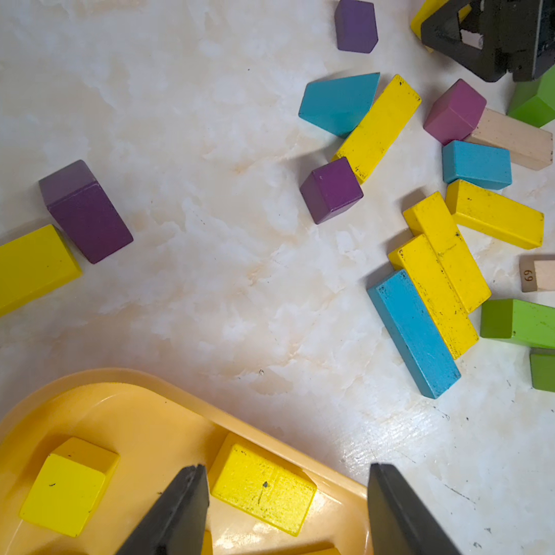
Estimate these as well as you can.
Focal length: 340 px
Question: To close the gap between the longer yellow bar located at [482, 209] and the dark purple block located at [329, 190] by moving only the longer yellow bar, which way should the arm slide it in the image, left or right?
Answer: Left

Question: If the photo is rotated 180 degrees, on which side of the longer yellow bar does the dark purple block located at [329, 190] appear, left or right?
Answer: Right

